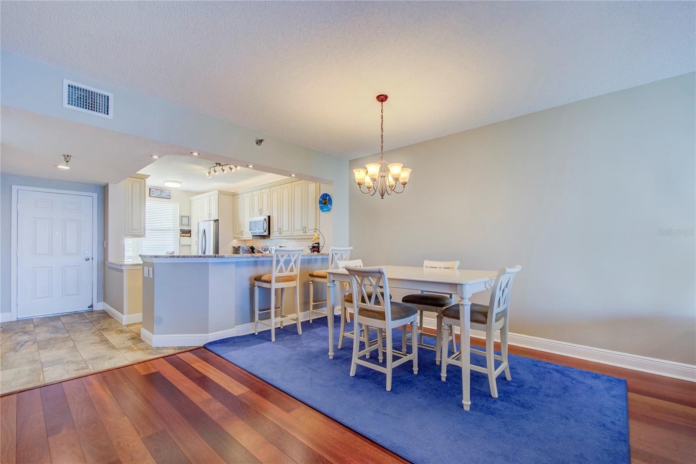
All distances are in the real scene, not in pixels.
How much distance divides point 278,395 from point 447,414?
1193 millimetres

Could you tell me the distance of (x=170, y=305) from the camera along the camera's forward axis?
3297 millimetres

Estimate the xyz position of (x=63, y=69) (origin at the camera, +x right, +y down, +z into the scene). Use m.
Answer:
(-2.24, -1.28, 2.41)

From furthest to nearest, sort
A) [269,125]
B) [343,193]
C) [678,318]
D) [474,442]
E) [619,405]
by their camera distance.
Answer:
[343,193]
[269,125]
[678,318]
[619,405]
[474,442]

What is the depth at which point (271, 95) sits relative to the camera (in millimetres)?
2881

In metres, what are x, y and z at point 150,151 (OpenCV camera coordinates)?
(-2.10, -0.86, 3.25)

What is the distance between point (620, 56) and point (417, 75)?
4.91 feet

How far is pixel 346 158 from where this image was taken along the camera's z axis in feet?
16.3

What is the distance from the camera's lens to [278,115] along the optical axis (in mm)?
3299

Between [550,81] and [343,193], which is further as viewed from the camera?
[343,193]

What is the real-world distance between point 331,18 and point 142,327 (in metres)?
3.72

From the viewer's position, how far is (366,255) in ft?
15.8

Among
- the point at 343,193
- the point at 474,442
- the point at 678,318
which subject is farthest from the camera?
the point at 343,193

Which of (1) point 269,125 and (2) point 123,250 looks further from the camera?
(2) point 123,250

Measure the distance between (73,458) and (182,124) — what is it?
8.98 ft

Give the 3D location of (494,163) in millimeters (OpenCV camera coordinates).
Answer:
(1700, -793, 3535)

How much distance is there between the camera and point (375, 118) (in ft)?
11.1

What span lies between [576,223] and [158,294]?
14.3 feet

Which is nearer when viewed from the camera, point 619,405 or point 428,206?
point 619,405

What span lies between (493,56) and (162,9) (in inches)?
88.9

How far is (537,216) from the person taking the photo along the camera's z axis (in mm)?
3252

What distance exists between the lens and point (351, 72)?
8.19 ft

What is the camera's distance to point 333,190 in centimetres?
487
